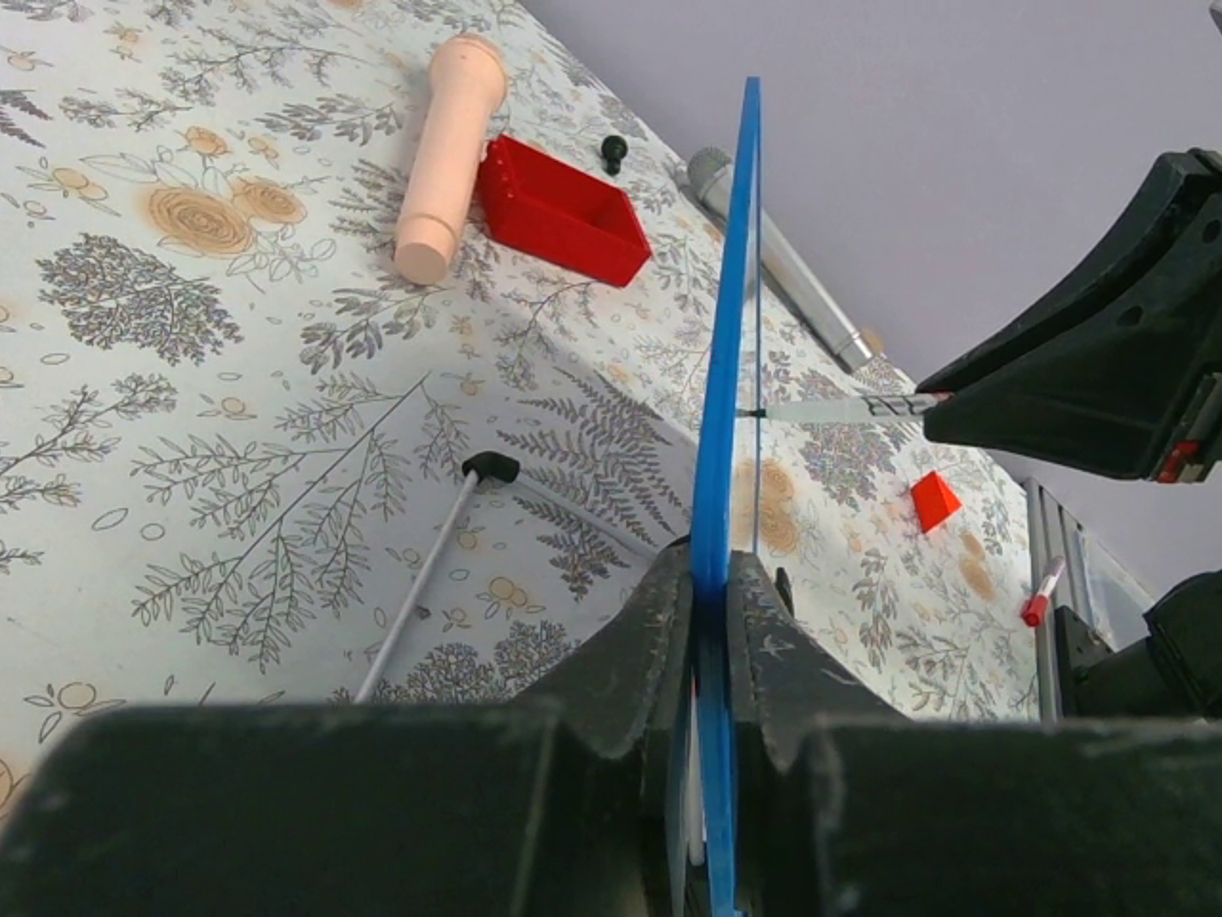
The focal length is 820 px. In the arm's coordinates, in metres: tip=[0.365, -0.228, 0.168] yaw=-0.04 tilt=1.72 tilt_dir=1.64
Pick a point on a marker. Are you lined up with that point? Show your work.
Marker: at (875, 409)
Where the gripper would land, going straight down: (373, 883)
Error right in the image ≈ 0.088 m
Error up in the image ≈ 0.146 m
Image right, in the arm's axes = (cos(yaw), sin(yaw)) = (cos(-0.04), sin(-0.04)) = (0.999, -0.040)
Image up, in the arm's axes = (-sin(yaw), cos(yaw)) = (0.040, 0.999)
Move = error right · image right + error up · image up = 0.088 · (0.999, -0.040) + 0.146 · (0.040, 0.999) = (0.094, 0.142) m
Goal = tip + move = (0.365, -0.228) + (0.094, 0.142) = (0.459, -0.086) m
Length of the move = √(0.094² + 0.142²) = 0.170 m
Lined up (within 0.02 m)? 0.170 ≥ 0.02, so no
